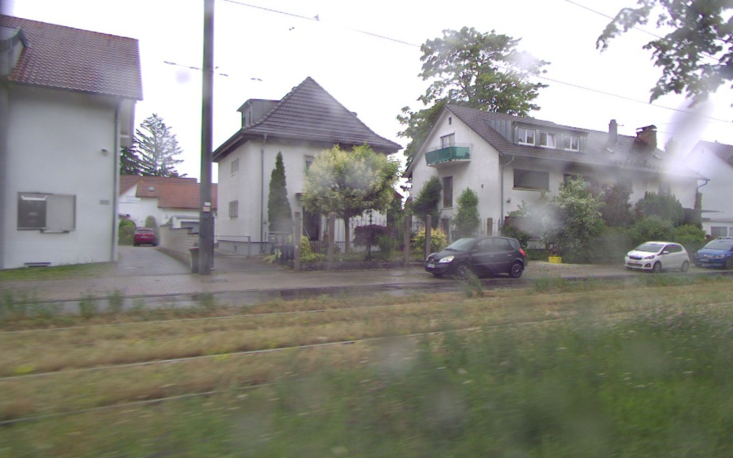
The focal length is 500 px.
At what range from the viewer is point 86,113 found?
2144cm

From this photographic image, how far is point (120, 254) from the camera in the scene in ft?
84.0

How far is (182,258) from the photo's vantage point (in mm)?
23895

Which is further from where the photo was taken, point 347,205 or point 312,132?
point 312,132

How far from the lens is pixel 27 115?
20.6 meters

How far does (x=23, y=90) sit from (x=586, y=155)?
31807mm

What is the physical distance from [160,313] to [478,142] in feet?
87.7

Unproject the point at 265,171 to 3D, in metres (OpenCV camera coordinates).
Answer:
(-5.48, -3.00, 27.63)

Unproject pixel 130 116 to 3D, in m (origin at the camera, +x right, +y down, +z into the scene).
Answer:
(-14.24, -6.56, 31.22)

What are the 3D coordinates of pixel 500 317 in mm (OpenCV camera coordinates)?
(2407, 1507, 8770)

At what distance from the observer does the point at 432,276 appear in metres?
18.2

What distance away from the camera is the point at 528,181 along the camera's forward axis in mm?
32412

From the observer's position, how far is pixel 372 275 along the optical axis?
18239 mm

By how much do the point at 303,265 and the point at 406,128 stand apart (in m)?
35.5

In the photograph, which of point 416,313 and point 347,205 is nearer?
point 416,313

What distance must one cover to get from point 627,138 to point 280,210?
1276 inches

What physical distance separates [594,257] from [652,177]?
1456 centimetres

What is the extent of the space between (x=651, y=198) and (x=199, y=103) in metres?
27.8

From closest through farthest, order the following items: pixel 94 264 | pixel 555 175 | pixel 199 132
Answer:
pixel 199 132
pixel 94 264
pixel 555 175

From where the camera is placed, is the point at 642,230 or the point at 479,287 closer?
the point at 479,287

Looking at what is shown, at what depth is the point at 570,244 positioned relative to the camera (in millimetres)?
26920

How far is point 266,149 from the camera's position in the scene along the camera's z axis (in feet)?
90.5

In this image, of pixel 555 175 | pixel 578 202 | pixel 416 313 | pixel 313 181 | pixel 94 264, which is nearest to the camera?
pixel 416 313
